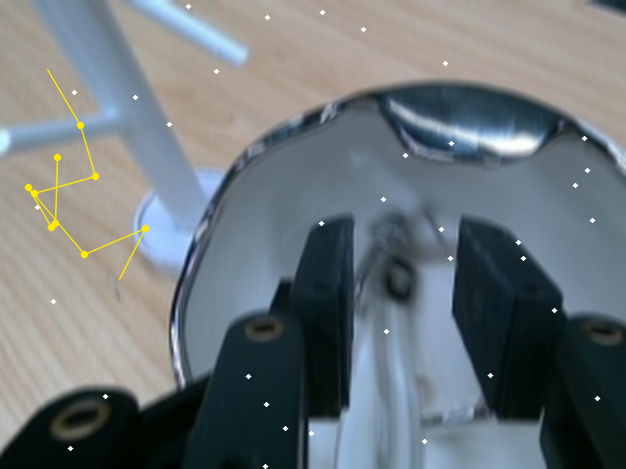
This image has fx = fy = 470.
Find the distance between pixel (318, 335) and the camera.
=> About 0.081 m.
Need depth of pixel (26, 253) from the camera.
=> I'd estimate 0.260 m.
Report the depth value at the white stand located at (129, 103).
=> 0.173 m or so.
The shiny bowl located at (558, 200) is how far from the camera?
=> Looks like 0.128 m.
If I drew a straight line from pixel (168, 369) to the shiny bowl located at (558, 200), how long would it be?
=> It's about 0.172 m.
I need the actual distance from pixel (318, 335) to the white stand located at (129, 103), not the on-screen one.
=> approx 0.130 m
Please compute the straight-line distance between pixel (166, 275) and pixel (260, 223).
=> Somewhere around 0.102 m.
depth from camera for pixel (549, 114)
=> 0.104 m from the camera.
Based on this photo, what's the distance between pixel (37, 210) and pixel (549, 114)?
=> They're about 0.269 m apart.
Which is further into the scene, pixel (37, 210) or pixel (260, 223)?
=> That would be pixel (37, 210).
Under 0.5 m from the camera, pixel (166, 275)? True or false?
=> True
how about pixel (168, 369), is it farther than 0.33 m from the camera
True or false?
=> False
